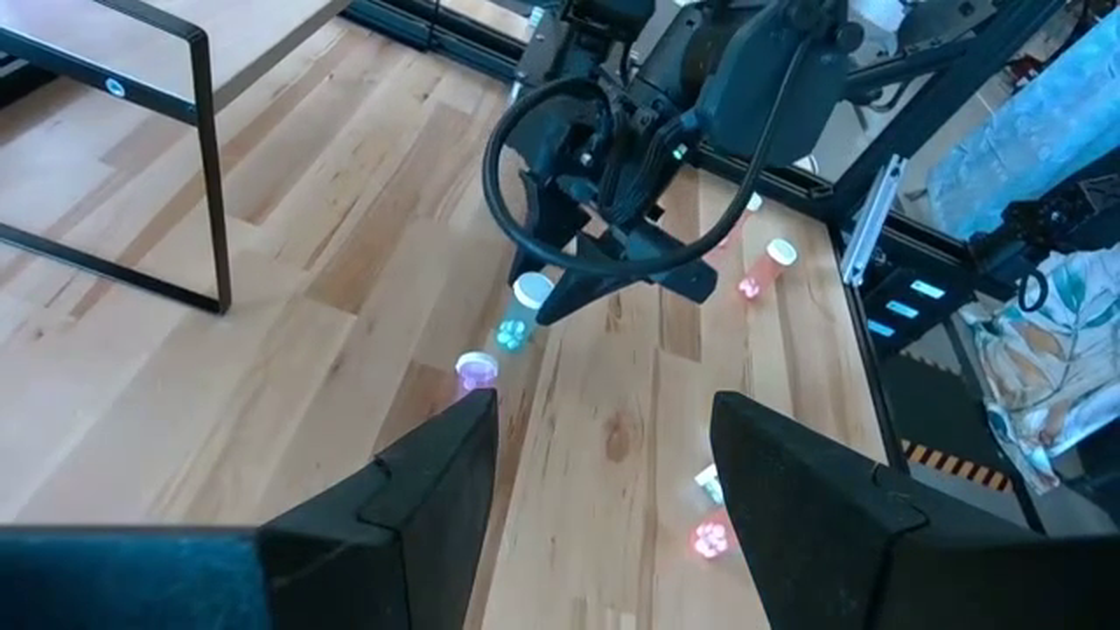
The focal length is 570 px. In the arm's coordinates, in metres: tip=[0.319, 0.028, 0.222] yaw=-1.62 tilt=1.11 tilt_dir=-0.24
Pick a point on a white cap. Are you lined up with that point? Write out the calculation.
White cap: at (534, 286)
Spot straight below the gripper: below the image
Offset right in the image ~ 0.031 m
Offset up in the image ~ 0.210 m
Image right, in the arm's axes = (cos(yaw), sin(yaw)) = (cos(-1.62), sin(-1.62)) = (-0.049, -0.999)
Image up, in the arm's axes = (-sin(yaw), cos(yaw)) = (0.999, -0.049)
Move = offset right * image right + offset up * image up = 0.031 * (-0.049, -0.999) + 0.210 * (0.999, -0.049) = (0.208, -0.041) m
New position = tip + move = (0.319, 0.028) + (0.208, -0.041) = (0.527, -0.013) m
Distance to move = sqrt(0.208**2 + (-0.041)**2) = 0.212 m
Lined up (within 0.02 m)? 0.212 >= 0.02, so no
